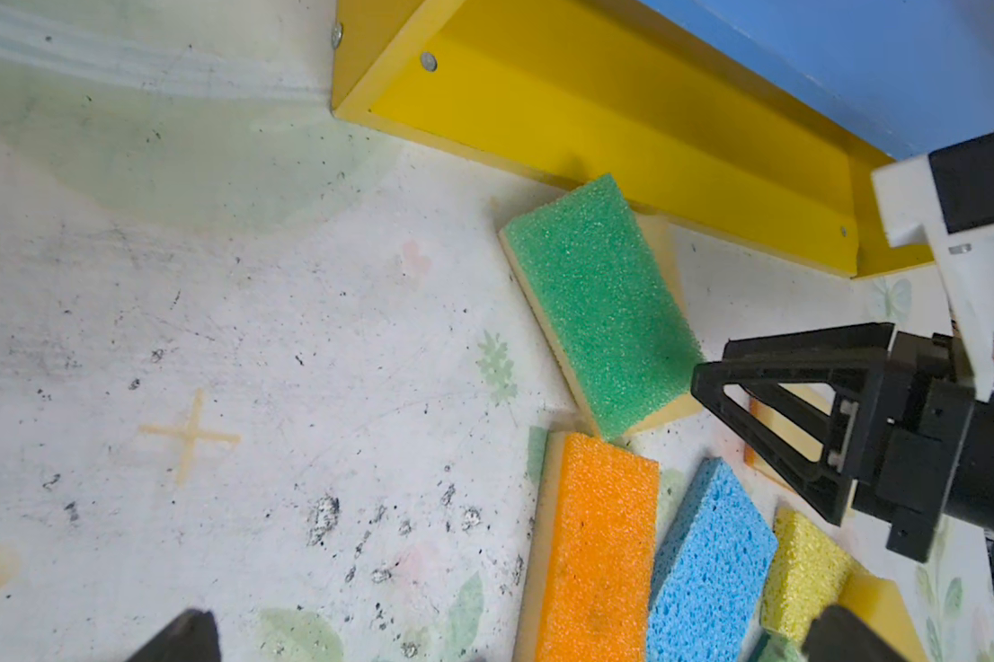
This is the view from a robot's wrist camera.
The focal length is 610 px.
Question: Would it be wrong to say the gripper is to the right of the blue sponge located at (721, 544) in the wrist camera image?
Answer: yes

Question: From the camera's own point of view, is the blue sponge located at (721, 544) toward its right or left?
Answer: right

Question: Scanning upward from the bottom edge of the image, which of the green-topped sponge located at (589, 271) or the orange rectangular sponge located at (589, 567) do you hit first?
Answer: the orange rectangular sponge

